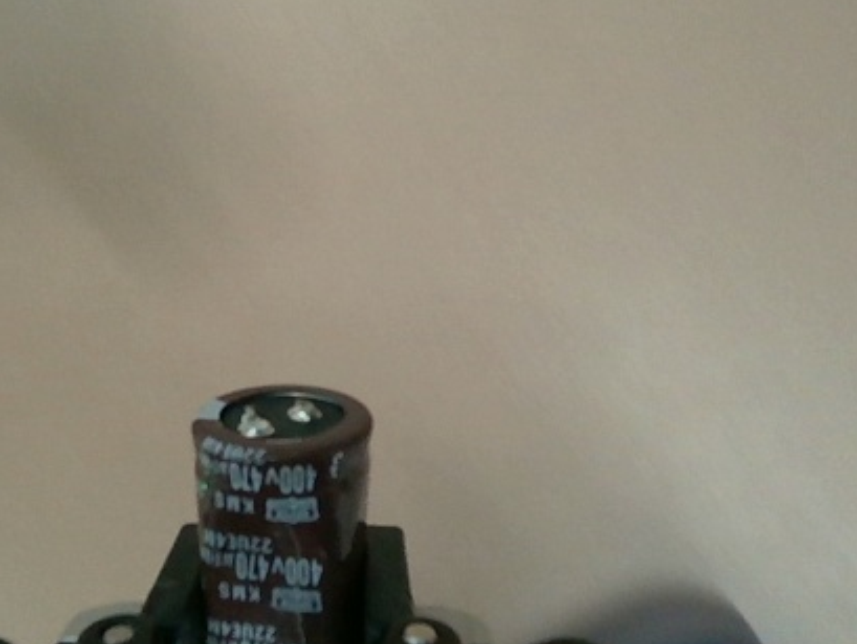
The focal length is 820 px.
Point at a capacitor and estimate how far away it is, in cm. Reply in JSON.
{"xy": [279, 452], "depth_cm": 12.5}
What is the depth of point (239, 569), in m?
0.130
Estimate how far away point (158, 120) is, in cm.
28.9
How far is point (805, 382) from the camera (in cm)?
29.5
